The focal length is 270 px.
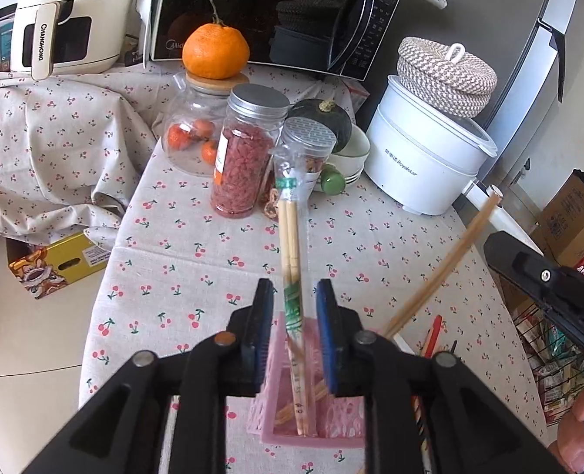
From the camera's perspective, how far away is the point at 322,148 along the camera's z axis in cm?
25.9

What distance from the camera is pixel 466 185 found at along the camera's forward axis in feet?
1.268

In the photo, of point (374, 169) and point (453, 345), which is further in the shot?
point (374, 169)

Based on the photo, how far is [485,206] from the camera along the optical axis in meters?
0.145

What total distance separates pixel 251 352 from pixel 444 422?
0.059 m

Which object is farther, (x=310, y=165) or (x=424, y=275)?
(x=424, y=275)

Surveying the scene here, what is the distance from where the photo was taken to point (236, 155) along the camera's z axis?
0.817 ft

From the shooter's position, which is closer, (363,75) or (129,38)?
(129,38)

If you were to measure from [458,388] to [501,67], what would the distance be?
67.3 cm

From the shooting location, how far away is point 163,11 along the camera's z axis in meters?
0.236

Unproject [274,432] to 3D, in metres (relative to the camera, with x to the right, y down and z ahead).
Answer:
(-0.009, 0.096, 0.105)

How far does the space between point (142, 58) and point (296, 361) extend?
511mm

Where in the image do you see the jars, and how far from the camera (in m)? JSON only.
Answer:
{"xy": [246, 151], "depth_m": 0.247}

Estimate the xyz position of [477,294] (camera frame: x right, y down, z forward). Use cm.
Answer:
(30.6, 10.1, 36.0)

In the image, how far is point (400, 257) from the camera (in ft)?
1.190

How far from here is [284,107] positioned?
22.5 cm

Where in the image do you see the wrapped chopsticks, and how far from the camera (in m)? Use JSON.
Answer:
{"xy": [291, 252], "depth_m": 0.122}

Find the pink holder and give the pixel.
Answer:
(344, 418)

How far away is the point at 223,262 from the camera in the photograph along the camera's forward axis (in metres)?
0.273

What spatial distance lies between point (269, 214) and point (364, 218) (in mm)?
152
